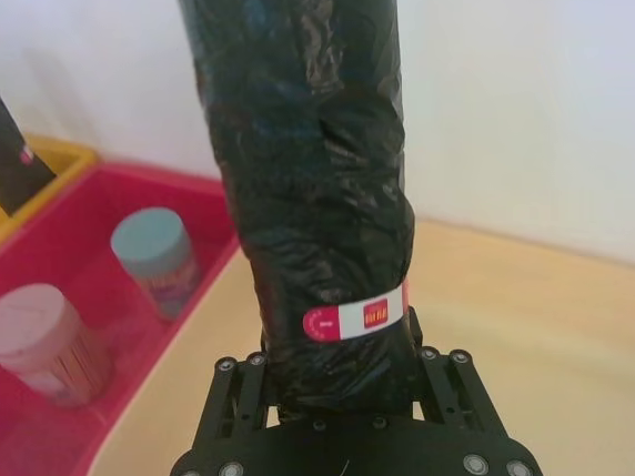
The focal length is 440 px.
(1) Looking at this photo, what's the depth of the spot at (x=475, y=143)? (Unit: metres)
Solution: 0.25 m
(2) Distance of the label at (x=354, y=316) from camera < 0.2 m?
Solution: yes
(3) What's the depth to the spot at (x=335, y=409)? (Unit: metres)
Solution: 0.13 m
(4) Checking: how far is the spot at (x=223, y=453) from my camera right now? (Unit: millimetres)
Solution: 108 mm
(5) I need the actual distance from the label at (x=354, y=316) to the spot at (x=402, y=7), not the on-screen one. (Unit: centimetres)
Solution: 17 cm
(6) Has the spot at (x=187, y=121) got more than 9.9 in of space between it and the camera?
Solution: yes
